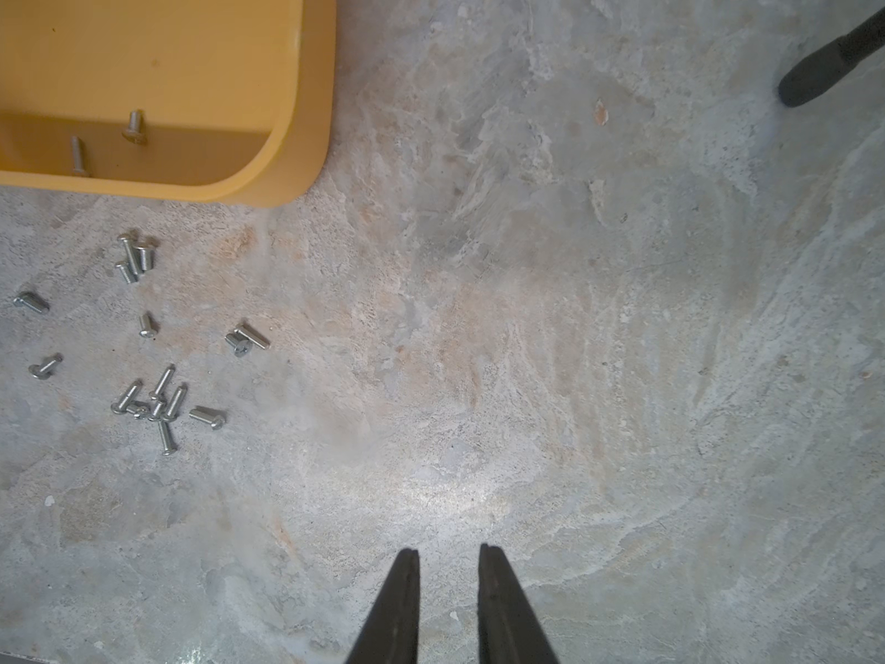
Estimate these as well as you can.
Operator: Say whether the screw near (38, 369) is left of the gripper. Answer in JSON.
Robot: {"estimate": true}
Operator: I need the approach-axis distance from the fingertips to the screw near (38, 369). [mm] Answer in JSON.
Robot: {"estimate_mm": 165}
